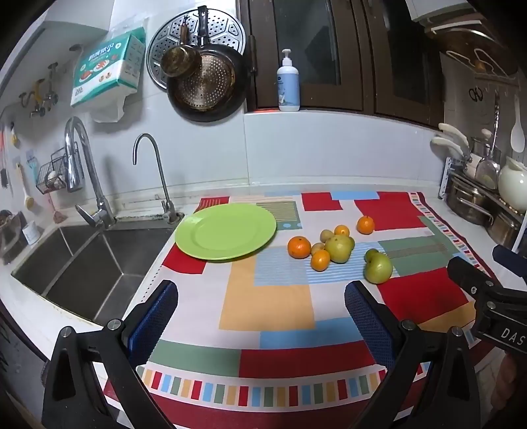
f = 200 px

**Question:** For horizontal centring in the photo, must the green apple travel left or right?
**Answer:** left

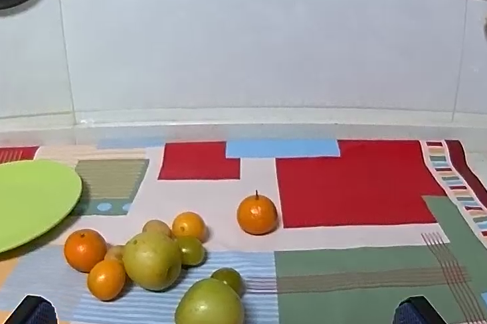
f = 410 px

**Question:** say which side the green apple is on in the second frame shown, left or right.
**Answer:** left

